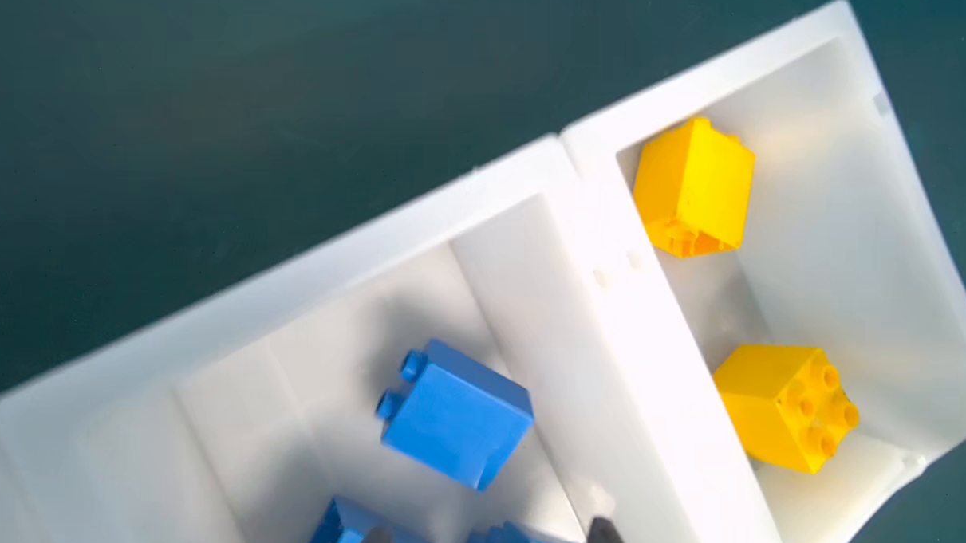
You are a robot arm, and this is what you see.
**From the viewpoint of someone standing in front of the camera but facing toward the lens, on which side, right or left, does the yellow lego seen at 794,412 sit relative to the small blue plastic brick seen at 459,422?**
left

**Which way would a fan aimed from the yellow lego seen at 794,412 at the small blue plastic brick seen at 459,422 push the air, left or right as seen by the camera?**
left

